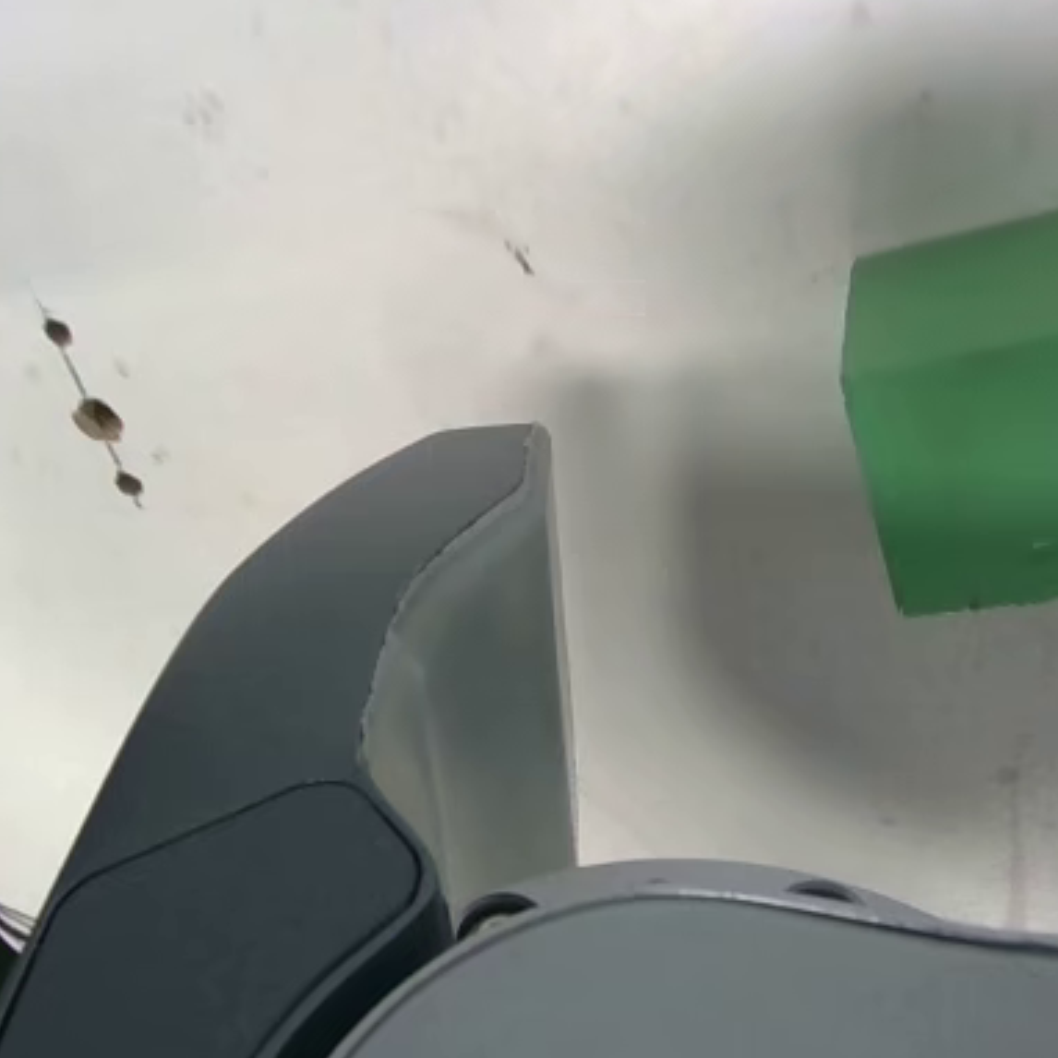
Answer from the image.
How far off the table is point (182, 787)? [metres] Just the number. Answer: 0.124
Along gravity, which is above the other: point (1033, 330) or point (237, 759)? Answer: point (237, 759)
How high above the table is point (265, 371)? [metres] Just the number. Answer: 0.000
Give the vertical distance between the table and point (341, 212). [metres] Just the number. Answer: 0.000
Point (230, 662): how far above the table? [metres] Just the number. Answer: 0.112
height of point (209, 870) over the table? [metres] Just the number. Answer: 0.130
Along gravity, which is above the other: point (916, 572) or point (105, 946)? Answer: point (105, 946)
